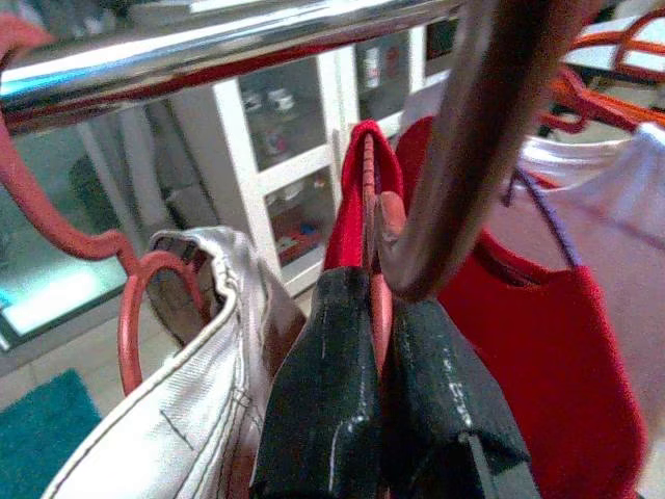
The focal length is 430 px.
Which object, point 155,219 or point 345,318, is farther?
point 155,219

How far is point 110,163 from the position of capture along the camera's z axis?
1.05m

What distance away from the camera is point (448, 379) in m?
0.06

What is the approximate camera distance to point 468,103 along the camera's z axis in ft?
0.17

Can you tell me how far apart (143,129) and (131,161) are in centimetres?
8.3

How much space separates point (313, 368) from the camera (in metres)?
0.06

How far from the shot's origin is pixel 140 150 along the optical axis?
1001 millimetres

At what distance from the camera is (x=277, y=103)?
972 millimetres

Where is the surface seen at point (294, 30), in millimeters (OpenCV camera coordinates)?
(-17, -90, 176)

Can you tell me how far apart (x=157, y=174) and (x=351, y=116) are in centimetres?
50.6

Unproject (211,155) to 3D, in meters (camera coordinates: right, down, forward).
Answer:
(-0.276, -0.203, 0.945)

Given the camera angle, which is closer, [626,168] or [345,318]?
[345,318]

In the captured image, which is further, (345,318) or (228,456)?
(228,456)

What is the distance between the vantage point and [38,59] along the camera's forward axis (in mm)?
130

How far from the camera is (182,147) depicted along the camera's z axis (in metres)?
1.01

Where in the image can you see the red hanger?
(381, 317)

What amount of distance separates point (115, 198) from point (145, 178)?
139 millimetres

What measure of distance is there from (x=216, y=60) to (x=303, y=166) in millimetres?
869
